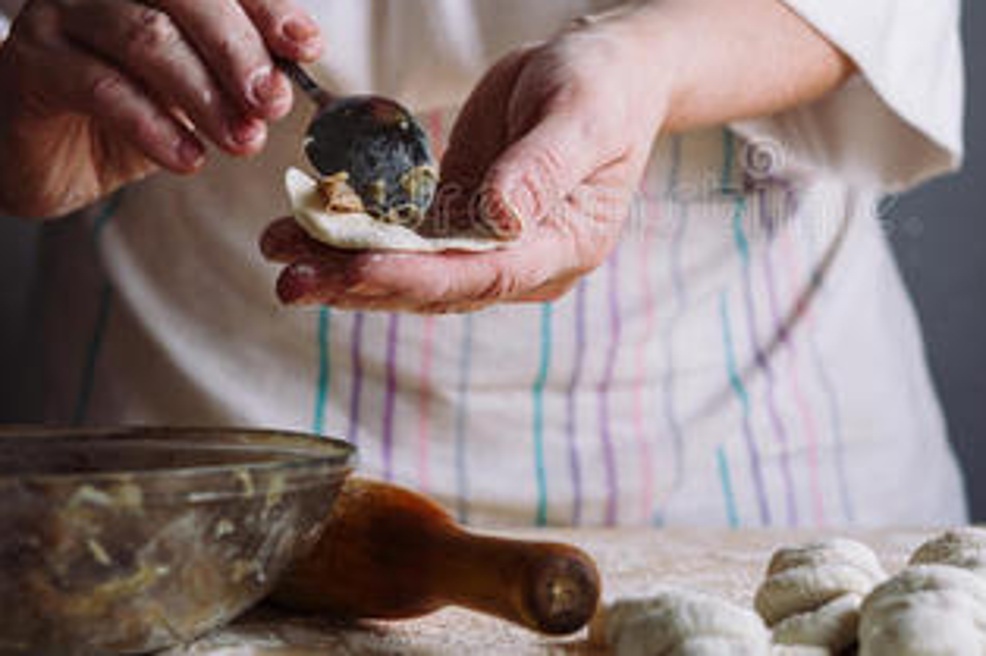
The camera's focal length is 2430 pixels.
(1) The white dough near (x=365, y=227) length?
Solution: 90 millimetres
(2) What depth would a depth sensor at the camera report for the white dough near (x=365, y=227)?
Solution: 987 millimetres
(3) To grasp the metal spoon, what opening width is needed?
Solution: 40 millimetres
